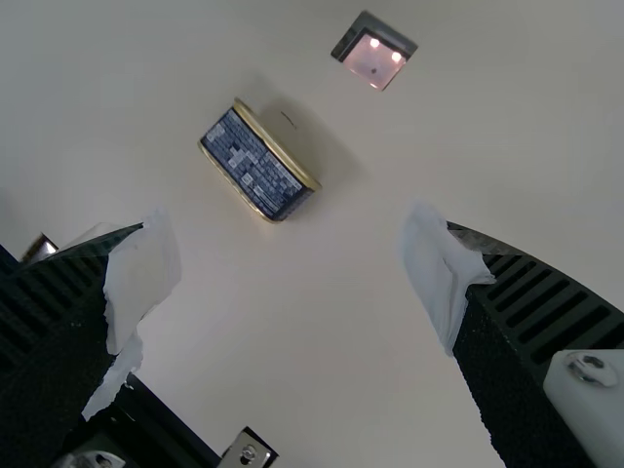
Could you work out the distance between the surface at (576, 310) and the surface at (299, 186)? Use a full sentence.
From the surface at (576, 310) to the surface at (299, 186) it is 23.7 centimeters.

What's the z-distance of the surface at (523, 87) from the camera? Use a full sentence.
In camera coordinates, the surface at (523, 87) has a depth of 32.0 centimeters.

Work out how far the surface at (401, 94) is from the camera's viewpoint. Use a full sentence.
The photo places the surface at (401, 94) at a depth of 33.6 centimeters.

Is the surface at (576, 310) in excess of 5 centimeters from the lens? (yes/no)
yes

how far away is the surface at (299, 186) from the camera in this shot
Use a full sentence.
The depth of the surface at (299, 186) is 29.8 centimeters.

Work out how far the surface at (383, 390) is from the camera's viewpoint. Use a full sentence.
Seen from the camera, the surface at (383, 390) lies at a depth of 33.1 centimeters.

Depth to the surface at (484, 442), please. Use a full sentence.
Measured from the camera, the surface at (484, 442) is 31.6 centimeters away.

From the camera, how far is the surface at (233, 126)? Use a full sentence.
The surface at (233, 126) appears at a camera distance of 30.3 centimeters.

